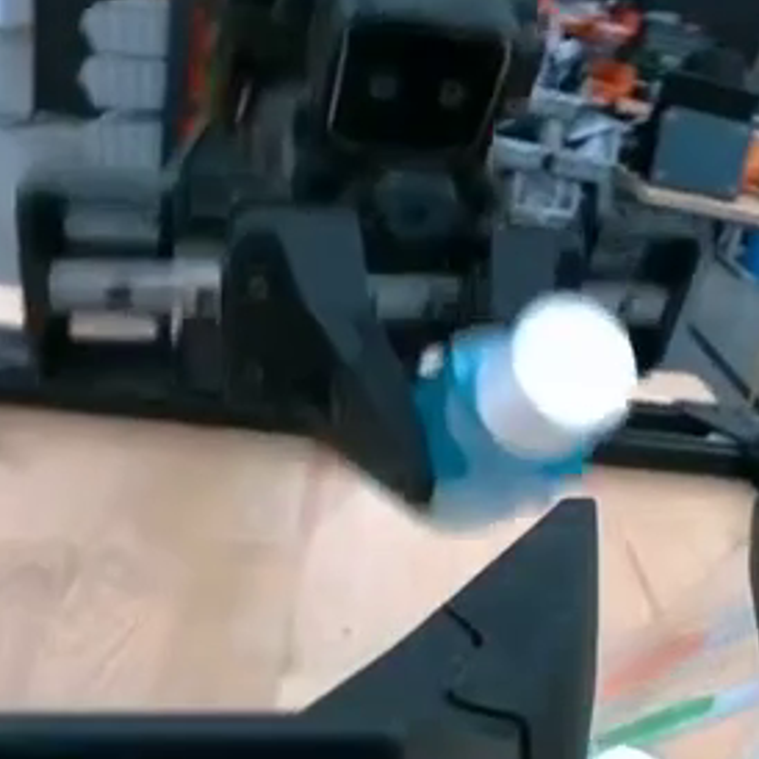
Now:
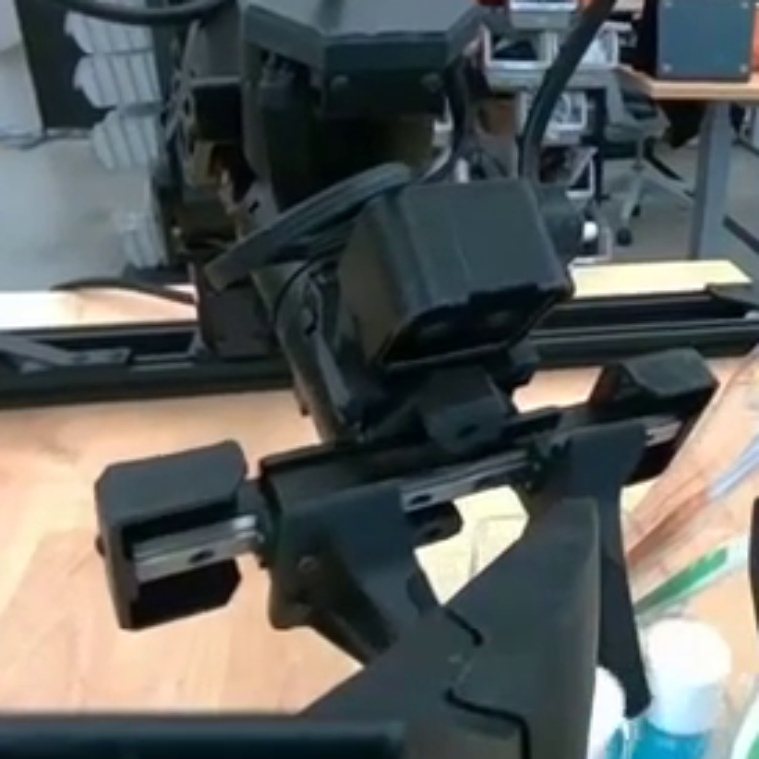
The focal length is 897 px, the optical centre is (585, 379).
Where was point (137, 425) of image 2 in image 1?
[87, 441]
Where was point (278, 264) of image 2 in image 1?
moved
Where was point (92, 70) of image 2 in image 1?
[98, 69]
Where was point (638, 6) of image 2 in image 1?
[643, 111]
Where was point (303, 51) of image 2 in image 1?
moved
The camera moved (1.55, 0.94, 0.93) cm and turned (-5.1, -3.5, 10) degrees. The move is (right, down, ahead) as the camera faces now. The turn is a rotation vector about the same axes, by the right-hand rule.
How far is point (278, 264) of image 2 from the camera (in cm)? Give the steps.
Match in image 1: it moved, so can't triangulate
Estimated depth ≈ 25.4 cm
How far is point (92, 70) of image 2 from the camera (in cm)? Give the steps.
Match in image 1: (98, 69)
Lens distortion: small
Corrected for the turn = (98, 69) rotated by (5.1, 3.5, -10) degrees = (100, 75)
Disparity in x = 100 − 92 = 8 px, too small to triangulate
Estimated depth ≈ 238.9 cm
